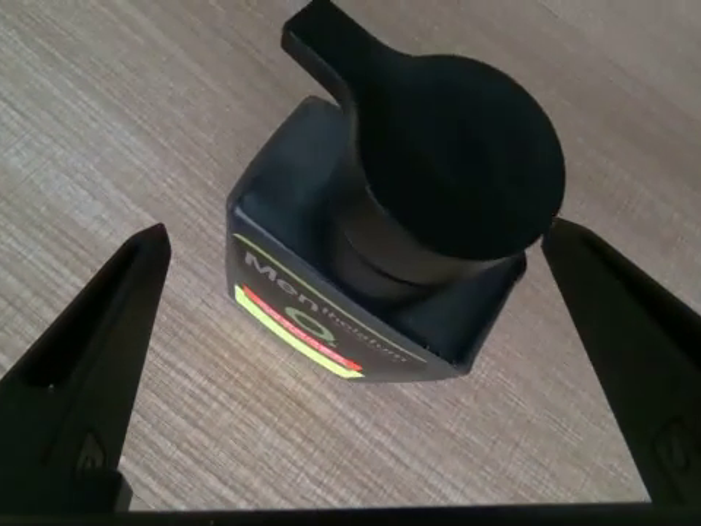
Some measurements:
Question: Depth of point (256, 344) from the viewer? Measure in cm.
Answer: 18.4

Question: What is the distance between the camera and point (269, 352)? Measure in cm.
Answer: 18.4

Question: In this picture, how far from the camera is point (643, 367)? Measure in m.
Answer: 0.088

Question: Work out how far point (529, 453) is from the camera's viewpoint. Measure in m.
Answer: 0.200

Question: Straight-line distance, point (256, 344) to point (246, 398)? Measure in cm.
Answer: 2.1

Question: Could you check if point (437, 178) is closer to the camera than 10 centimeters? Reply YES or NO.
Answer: YES

